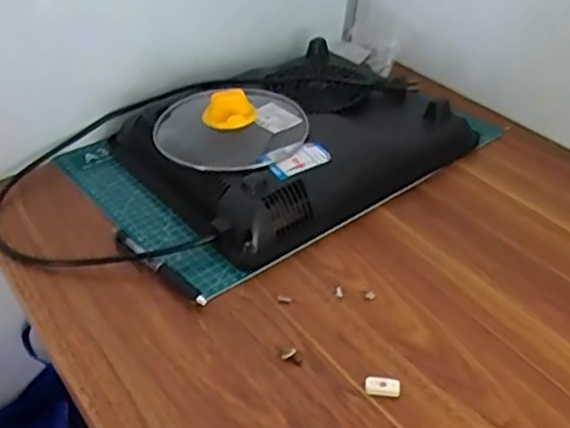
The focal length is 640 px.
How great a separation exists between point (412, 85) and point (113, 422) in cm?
50.2

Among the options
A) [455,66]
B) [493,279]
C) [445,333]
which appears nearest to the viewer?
[445,333]

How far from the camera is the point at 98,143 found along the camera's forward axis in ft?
2.461

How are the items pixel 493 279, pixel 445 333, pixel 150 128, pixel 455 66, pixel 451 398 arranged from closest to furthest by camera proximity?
1. pixel 451 398
2. pixel 445 333
3. pixel 493 279
4. pixel 150 128
5. pixel 455 66

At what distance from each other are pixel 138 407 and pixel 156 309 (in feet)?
0.320

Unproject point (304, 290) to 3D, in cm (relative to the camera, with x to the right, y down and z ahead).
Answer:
(1.8, 6.8, 56.7)

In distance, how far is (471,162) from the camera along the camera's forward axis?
0.720m

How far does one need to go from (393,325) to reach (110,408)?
0.236 m

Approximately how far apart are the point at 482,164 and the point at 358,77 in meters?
0.188

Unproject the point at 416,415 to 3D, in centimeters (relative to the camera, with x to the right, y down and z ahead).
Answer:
(9.7, 14.9, 46.8)

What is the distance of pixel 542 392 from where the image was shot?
486 mm

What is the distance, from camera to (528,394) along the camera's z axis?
0.483 meters

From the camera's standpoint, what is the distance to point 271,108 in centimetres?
71.1

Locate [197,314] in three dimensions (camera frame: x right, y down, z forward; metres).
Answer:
(-0.075, 0.086, 0.546)

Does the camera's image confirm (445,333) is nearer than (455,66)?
Yes

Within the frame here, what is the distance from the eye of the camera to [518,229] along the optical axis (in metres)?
0.640

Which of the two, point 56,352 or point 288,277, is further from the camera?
point 288,277

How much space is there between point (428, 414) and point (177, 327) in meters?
0.215

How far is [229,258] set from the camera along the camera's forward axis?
1.942 feet

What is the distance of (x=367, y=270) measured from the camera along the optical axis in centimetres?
58.5

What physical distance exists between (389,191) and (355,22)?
0.382 meters

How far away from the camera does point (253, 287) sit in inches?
22.55

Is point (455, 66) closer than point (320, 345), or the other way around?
point (320, 345)
